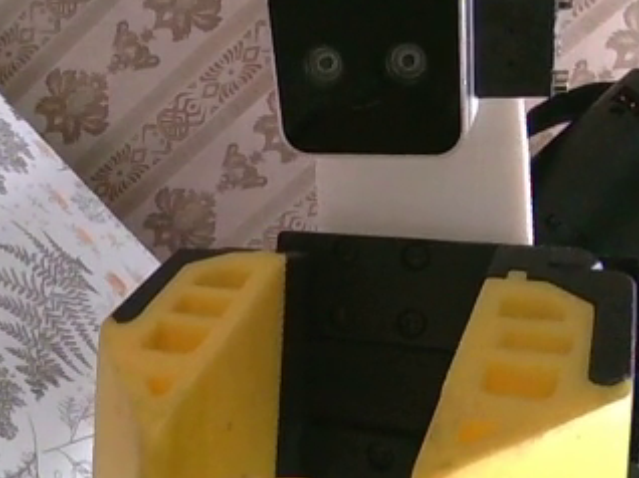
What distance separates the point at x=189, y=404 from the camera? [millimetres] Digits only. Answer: 120
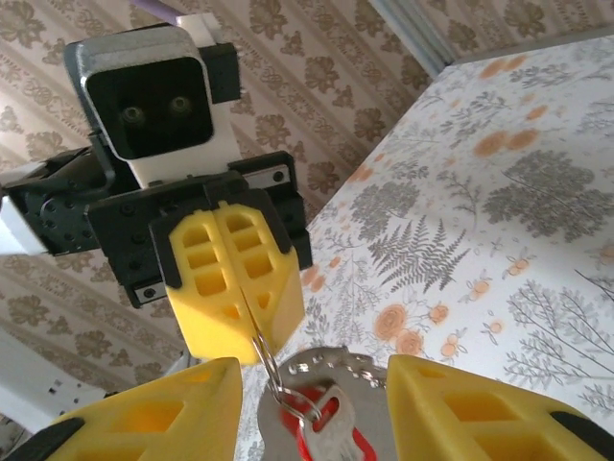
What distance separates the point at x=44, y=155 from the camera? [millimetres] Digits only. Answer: 645
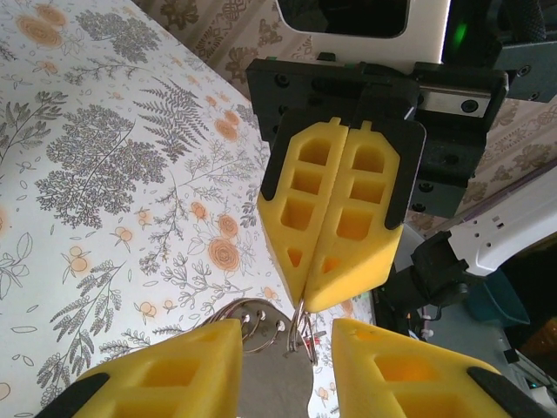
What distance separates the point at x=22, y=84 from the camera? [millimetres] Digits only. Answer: 306
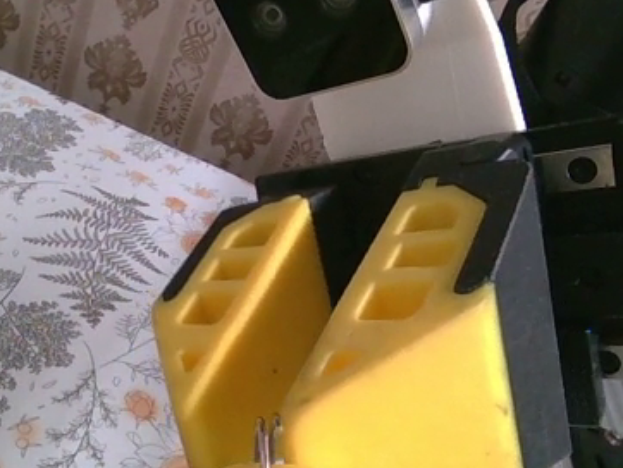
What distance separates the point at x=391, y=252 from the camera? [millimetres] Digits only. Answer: 123
